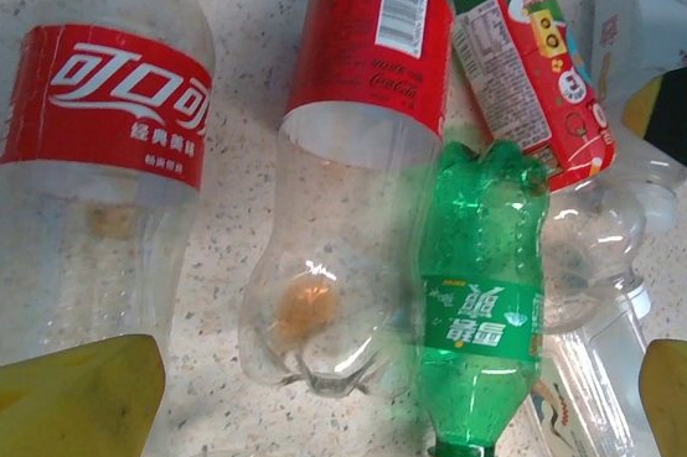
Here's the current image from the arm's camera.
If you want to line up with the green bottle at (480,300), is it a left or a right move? Right
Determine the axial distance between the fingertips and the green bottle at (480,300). Around 9.1 centimeters
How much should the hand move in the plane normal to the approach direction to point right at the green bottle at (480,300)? Right by 3.3 centimeters / down by 6.0 centimeters
